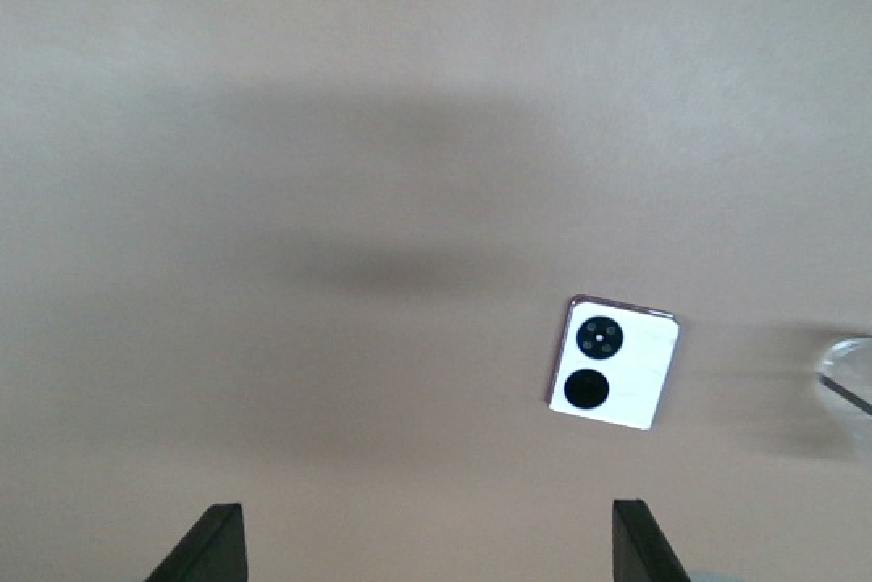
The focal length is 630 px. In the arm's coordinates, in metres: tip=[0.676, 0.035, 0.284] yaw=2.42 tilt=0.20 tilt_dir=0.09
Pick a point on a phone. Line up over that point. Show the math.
Phone: at (625, 366)
Spot straight below the gripper: (505, 267)
Error right in the image ≈ 0.085 m
Error up in the image ≈ -0.069 m
Image right, in the arm's axes = (cos(yaw), sin(yaw)) = (cos(2.42), sin(2.42)) = (-0.751, 0.661)
Image up, in the arm's axes = (-sin(yaw), cos(yaw)) = (-0.661, -0.751)
Move = error right · image right + error up · image up = 0.085 · (-0.751, 0.661) + (-0.069) · (-0.661, -0.751) = (-0.018, 0.108) m
New position = tip + move = (0.676, 0.035) + (-0.018, 0.108) = (0.658, 0.143) m
Distance to move = √((-0.018)² + 0.108²) = 0.109 m
Lined up before the move (within 0.02 m)? 0.109 ≥ 0.02, so no
